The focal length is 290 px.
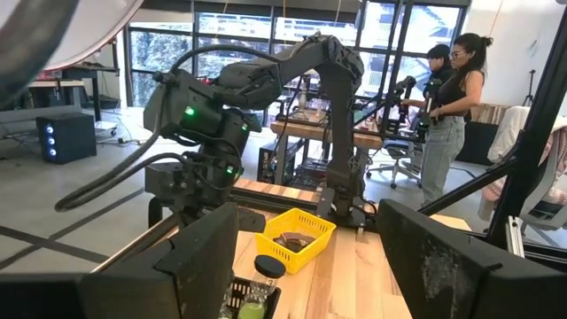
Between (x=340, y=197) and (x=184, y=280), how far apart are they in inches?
26.94

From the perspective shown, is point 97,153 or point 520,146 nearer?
point 520,146

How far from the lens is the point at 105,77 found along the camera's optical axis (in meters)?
4.672

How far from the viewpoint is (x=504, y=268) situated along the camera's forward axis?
58 mm

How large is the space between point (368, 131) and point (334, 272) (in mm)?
1606

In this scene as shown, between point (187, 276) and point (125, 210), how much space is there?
2.618 metres

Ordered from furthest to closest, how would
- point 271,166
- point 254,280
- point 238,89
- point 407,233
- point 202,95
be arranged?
point 271,166
point 254,280
point 238,89
point 202,95
point 407,233

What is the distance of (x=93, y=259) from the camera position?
173.4 cm

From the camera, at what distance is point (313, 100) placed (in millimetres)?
2591

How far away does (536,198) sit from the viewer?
1.848 meters

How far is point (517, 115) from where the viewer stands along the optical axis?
1948 millimetres

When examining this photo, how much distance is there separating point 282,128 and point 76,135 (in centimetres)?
253.9

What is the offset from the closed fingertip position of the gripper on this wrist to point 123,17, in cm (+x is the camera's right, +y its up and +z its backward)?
(-11.0, 10.9, -6.6)

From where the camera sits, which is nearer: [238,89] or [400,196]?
[238,89]

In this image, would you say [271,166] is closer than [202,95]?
No

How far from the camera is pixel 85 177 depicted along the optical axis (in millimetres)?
2809

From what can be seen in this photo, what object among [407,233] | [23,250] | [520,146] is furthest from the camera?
[23,250]

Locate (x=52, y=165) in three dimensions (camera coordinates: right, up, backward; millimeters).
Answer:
(-2474, -31, -3019)

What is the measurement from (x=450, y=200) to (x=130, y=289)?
2.408 feet

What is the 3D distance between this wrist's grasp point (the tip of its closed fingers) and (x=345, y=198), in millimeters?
632

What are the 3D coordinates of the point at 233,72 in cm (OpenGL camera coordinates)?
(-6.6, 11.5, -36.5)

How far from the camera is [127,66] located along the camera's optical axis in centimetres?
501.5

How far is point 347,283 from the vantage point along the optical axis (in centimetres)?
53.0

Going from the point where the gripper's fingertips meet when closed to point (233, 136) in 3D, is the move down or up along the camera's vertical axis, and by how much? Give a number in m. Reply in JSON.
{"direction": "up", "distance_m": 0.050}

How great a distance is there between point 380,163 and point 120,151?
3.335 metres

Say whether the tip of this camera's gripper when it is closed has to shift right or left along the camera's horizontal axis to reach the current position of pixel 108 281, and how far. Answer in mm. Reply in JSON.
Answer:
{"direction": "left", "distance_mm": 35}

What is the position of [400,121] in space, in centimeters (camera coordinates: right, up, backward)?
(103.1, 36.4, -257.4)
